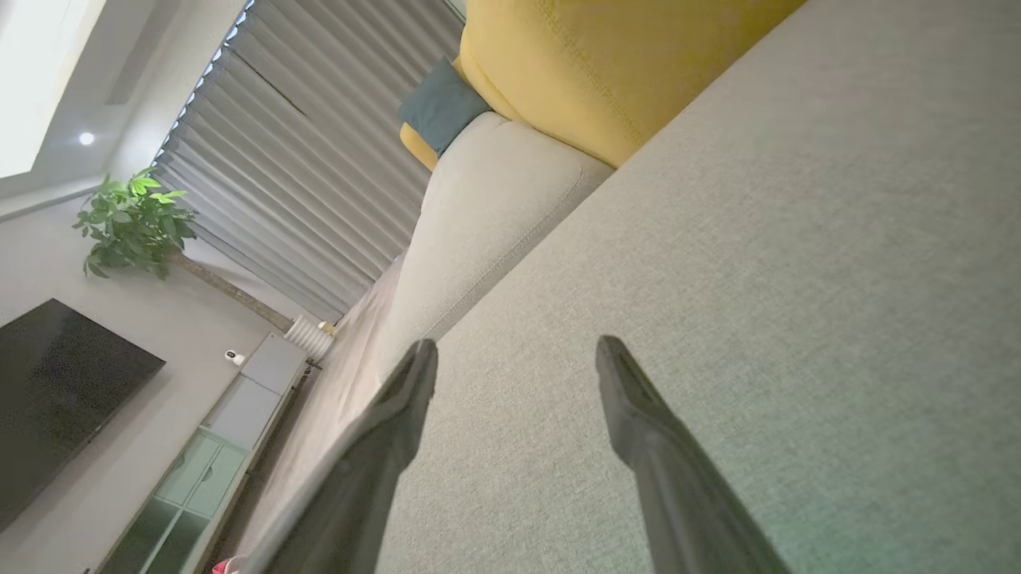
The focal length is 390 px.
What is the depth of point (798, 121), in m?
0.230
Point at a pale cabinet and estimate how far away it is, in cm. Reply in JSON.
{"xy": [240, 415], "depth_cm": 239.7}
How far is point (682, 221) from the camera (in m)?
0.251
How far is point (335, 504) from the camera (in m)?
0.063
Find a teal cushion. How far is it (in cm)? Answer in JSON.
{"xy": [443, 108], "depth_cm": 245.8}
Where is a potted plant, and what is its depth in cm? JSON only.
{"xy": [136, 223], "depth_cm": 267.3}
